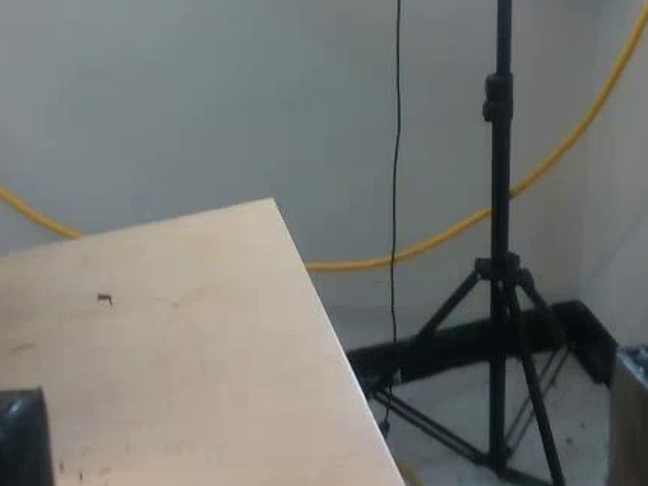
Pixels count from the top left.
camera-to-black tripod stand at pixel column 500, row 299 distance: 1.3 meters
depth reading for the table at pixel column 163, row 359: 0.7 meters
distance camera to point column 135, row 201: 1.3 meters
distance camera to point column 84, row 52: 1.2 meters
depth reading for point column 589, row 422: 1.7 meters
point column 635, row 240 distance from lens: 1.5 meters
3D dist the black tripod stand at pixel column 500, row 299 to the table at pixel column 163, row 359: 0.8 meters
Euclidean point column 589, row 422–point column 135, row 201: 0.9 meters
